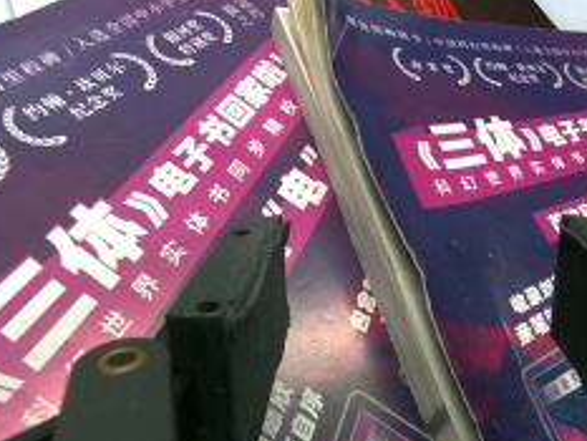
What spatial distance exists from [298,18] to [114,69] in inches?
2.04

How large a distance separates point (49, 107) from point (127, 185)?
27 millimetres

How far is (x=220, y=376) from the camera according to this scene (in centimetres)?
6.9

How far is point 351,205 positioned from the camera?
0.135 metres

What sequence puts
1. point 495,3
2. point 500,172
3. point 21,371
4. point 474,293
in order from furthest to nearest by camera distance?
point 495,3 → point 500,172 → point 474,293 → point 21,371

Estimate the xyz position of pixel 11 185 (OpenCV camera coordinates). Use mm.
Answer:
(-57, -7, 121)

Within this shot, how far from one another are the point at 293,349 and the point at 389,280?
26mm

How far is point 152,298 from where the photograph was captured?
0.380 ft

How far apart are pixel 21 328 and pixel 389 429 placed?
7.2 centimetres

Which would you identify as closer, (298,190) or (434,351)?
(434,351)

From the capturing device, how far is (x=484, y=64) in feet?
0.593

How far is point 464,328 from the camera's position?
11.5 cm

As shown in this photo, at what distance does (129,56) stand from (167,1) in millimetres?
28

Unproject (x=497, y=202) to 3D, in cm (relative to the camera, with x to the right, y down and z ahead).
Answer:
(5.6, -0.5, 14.3)

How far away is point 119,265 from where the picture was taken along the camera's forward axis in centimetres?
11.8

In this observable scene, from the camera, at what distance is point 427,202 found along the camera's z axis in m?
0.133

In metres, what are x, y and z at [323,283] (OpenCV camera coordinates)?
(0.008, 0.015, 0.128)

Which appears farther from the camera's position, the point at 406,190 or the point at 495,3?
the point at 495,3

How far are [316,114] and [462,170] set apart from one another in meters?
0.043

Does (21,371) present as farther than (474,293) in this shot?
No

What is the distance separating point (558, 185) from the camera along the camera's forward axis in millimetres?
154

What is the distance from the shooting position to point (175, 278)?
0.120m

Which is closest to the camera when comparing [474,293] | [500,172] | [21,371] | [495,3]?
[21,371]
